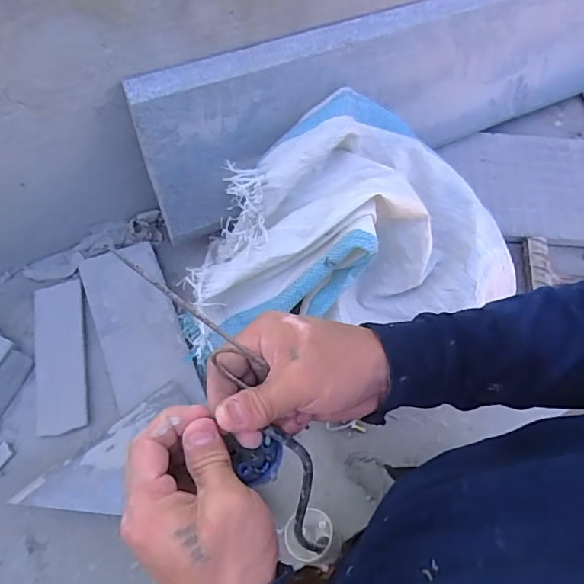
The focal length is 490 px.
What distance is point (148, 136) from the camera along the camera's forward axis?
1.635ft

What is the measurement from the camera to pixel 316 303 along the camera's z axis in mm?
536

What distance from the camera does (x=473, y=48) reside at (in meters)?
0.613

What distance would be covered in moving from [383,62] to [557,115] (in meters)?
0.377

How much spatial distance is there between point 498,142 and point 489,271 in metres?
0.268

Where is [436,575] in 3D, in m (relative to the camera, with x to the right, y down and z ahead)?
(0.085, 0.167, 0.292)

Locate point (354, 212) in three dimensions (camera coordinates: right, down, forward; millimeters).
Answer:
(62, -80, 496)

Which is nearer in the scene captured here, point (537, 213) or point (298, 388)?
point (298, 388)

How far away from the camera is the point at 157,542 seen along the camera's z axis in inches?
9.45

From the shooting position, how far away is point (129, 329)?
23.21 inches

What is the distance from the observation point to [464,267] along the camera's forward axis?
567 millimetres

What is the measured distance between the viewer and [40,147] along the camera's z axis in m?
0.495

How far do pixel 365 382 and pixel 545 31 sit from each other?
1.997 ft

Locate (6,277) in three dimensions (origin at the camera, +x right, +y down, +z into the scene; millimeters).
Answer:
(-355, -18, 615)

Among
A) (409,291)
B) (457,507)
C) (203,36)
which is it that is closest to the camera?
(457,507)

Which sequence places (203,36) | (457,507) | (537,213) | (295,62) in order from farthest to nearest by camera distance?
(537,213)
(295,62)
(203,36)
(457,507)

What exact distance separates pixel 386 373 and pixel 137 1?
1.199ft

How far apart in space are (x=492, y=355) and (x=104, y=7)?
1.323ft

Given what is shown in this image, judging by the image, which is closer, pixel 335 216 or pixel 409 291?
pixel 335 216

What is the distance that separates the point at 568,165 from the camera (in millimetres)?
717

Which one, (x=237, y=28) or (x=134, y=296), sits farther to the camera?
(x=134, y=296)

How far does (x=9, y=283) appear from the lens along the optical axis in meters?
0.613

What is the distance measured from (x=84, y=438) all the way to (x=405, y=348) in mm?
409
